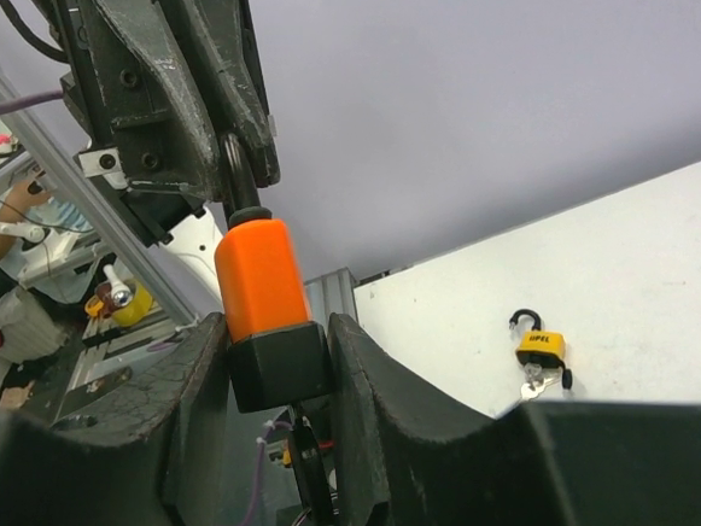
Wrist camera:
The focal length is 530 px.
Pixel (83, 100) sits 18 cm from the camera.
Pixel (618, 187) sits 86 cm from the camera.
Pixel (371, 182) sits 80 cm from the camera.
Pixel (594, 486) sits 3 cm from the camera.
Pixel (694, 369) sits 58 cm from the camera.
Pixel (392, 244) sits 88 cm from the camera.
